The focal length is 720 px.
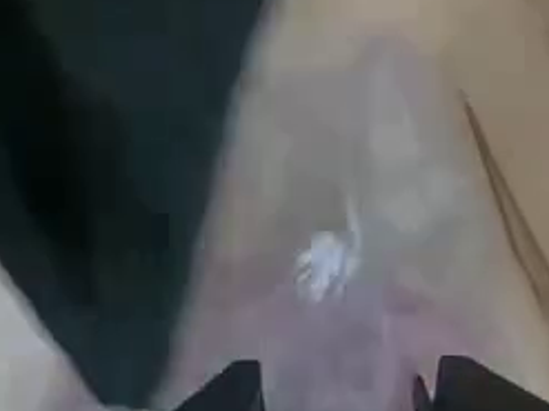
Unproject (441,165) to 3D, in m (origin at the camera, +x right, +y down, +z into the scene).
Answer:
(0.051, -0.012, 0.223)

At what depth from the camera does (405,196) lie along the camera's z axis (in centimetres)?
22.1

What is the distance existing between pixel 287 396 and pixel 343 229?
0.172ft

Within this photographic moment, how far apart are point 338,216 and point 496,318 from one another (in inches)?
2.31

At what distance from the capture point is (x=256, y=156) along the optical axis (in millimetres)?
218

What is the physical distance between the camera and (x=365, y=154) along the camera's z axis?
0.221 meters

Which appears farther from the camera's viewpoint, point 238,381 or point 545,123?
point 545,123

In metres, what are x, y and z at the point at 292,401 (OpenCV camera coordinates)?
(0.005, 0.058, 0.211)

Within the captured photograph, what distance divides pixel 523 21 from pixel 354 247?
0.290ft

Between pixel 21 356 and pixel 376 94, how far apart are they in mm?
132

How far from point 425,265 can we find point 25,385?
0.410ft

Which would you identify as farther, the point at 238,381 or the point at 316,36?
the point at 316,36

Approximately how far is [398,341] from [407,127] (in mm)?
65

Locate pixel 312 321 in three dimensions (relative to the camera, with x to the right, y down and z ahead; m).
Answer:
(0.011, 0.035, 0.213)

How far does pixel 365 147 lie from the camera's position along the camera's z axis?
0.725 feet

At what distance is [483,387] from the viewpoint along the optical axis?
0.298 feet

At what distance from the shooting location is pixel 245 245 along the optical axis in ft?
0.705

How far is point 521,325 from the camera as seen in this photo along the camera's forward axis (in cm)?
22.2

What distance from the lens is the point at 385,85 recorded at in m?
0.223

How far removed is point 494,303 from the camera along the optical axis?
22.1cm
